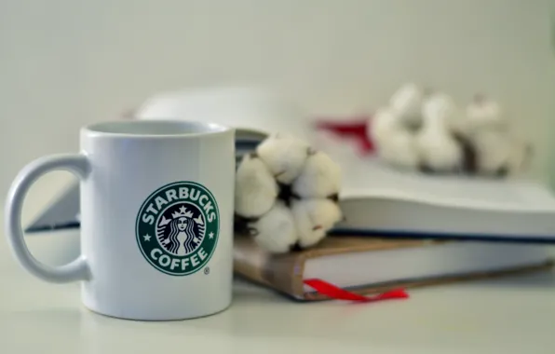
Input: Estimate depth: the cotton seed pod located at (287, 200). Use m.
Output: 0.631
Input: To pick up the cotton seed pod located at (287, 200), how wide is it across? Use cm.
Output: 6.6
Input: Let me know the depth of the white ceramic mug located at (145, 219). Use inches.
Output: 22.3
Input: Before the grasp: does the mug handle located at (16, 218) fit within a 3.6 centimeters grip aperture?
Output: no
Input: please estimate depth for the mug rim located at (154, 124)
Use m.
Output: 0.635
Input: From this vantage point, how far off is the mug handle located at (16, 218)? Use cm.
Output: 56.4
